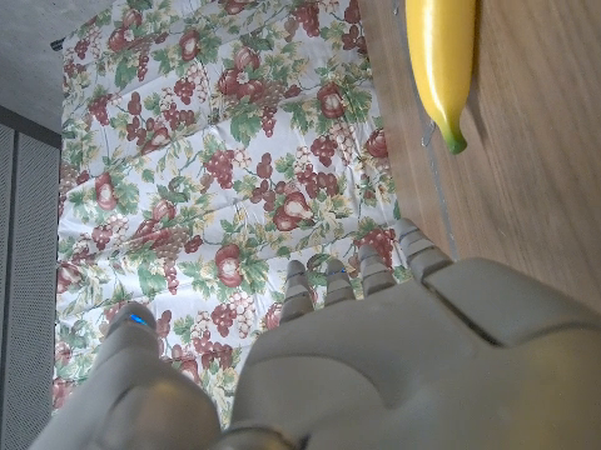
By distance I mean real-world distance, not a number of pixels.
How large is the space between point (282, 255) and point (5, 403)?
4.620 ft

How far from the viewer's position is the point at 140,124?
76.8 cm

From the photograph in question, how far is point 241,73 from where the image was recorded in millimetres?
732

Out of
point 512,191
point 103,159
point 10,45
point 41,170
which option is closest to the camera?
point 512,191

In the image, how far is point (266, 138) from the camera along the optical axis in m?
0.665

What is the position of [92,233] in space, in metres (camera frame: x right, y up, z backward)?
(-0.561, -0.021, -0.736)

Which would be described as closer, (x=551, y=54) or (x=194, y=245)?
(x=551, y=54)

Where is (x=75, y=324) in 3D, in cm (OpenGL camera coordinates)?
(-55.7, -22.7, -67.2)

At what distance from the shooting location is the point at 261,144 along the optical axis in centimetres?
66.8

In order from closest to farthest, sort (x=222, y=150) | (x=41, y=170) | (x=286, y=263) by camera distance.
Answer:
(x=286, y=263), (x=222, y=150), (x=41, y=170)

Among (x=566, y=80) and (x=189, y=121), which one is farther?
(x=189, y=121)

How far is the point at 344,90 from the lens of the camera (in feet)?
2.124

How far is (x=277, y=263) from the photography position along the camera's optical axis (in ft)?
1.886

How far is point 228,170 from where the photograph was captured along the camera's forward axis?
0.691m

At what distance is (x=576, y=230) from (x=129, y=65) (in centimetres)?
99.5

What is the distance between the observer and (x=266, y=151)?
0.666 m

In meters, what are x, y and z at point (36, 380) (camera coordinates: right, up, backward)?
(-1.161, -0.631, -1.183)

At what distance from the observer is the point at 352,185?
0.613 meters

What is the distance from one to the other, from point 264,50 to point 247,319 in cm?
61.5

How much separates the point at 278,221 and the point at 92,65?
0.752 meters

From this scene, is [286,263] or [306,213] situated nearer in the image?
[286,263]

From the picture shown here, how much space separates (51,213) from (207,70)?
1219 mm

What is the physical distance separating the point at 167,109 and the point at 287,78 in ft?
1.105
